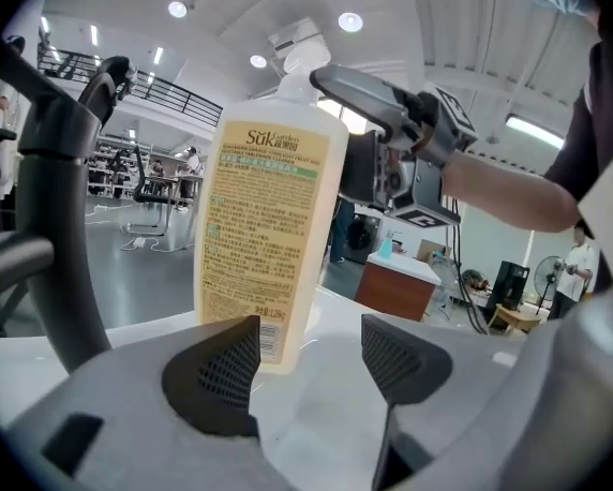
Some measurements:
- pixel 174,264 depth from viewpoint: 45 inches
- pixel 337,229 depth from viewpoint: 95 inches
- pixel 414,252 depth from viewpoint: 114 inches
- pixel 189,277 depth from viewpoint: 42 inches
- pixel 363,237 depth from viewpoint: 110 inches
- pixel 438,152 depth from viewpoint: 4 inches
